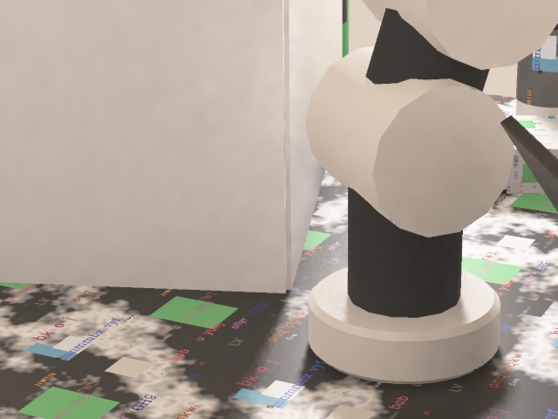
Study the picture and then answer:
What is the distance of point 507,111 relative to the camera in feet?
4.935

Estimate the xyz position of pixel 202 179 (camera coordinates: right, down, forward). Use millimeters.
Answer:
(-52, -21, 1084)

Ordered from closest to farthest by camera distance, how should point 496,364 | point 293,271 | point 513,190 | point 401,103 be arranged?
point 401,103 → point 496,364 → point 293,271 → point 513,190

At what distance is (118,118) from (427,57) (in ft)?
0.808

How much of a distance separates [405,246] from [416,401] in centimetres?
9.4

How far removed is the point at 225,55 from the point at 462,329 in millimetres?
244

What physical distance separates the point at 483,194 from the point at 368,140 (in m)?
0.082

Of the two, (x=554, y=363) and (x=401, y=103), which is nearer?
(x=401, y=103)

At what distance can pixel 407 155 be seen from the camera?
0.923m

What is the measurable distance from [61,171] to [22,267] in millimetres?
81

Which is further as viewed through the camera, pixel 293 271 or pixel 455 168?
pixel 293 271

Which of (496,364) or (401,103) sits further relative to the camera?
(496,364)

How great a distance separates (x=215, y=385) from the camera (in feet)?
3.199

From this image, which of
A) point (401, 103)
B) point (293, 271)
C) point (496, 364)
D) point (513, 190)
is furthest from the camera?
point (513, 190)

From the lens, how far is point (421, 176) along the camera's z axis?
0.931 metres

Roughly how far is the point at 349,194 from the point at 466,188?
81mm

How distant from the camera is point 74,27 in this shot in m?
1.056

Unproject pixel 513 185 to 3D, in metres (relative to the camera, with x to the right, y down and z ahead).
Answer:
(0.191, -0.020, 1.287)

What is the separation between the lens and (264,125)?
3.492ft

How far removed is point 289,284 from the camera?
111.1 cm

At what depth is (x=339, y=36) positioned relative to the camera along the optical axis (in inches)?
57.19

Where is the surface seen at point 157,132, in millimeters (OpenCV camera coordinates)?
(-83, -53, 1075)

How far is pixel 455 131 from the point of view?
92.9 cm
